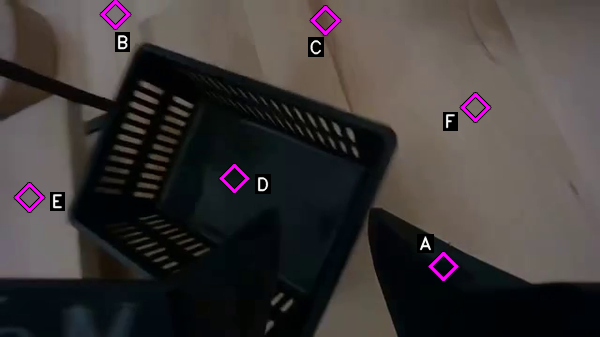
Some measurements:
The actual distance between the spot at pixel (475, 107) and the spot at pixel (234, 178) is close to 14.6 centimeters.
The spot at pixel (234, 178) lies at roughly 19.7 centimeters from the camera.
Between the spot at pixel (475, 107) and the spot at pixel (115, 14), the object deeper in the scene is the spot at pixel (115, 14).
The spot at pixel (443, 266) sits 6.5 centimeters from the camera.
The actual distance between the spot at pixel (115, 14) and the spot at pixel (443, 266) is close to 30.6 centimeters.
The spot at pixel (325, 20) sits 19.0 centimeters from the camera.
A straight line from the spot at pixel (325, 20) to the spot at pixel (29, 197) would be 23.4 centimeters long.
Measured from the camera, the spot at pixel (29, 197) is 20.7 centimeters away.
